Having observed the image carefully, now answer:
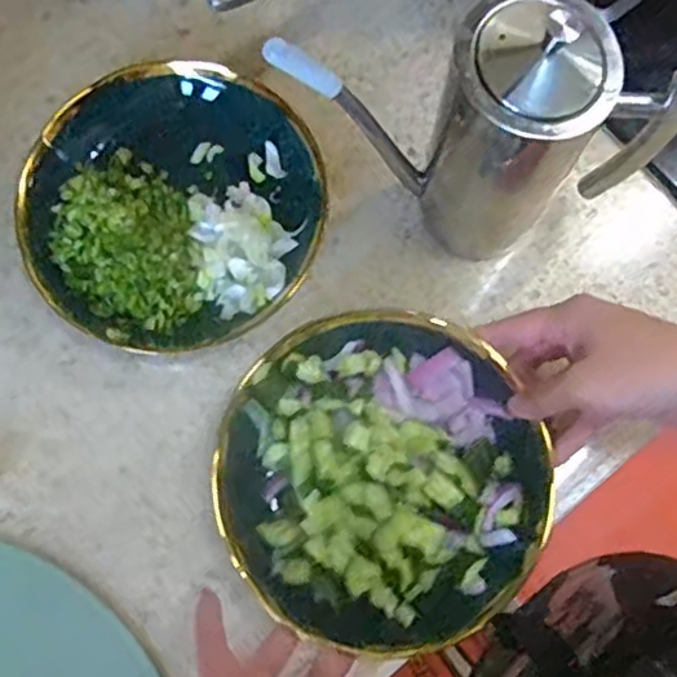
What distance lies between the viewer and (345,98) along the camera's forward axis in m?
0.40

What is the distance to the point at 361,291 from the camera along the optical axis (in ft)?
1.66

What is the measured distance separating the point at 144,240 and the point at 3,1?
25.4cm

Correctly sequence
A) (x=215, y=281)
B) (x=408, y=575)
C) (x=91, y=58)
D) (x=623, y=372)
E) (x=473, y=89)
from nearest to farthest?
1. (x=473, y=89)
2. (x=623, y=372)
3. (x=408, y=575)
4. (x=215, y=281)
5. (x=91, y=58)

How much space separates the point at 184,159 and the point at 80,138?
68 mm

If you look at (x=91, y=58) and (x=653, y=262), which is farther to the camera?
(x=91, y=58)

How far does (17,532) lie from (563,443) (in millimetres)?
338

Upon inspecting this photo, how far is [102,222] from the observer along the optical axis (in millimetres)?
477

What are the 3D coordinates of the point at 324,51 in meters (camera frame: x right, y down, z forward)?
(-0.010, -0.213, 0.556)

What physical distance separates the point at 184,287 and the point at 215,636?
0.21 m

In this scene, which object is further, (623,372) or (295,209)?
(295,209)

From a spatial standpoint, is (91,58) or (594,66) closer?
(594,66)

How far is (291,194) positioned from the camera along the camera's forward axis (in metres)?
0.51

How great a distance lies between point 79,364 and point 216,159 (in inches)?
6.57

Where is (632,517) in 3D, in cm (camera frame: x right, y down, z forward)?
(39.8, 24.2, 102.9)

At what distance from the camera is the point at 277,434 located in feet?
1.50

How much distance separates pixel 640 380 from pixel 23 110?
0.46 m

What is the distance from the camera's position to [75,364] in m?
0.49

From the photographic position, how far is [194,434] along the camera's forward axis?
0.49m

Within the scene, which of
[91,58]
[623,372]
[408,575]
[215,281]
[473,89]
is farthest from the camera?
[91,58]

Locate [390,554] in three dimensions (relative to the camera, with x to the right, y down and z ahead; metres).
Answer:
(0.030, 0.123, 0.434)

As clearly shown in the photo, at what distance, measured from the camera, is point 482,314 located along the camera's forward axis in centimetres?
50.3

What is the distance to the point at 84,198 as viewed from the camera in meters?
0.48
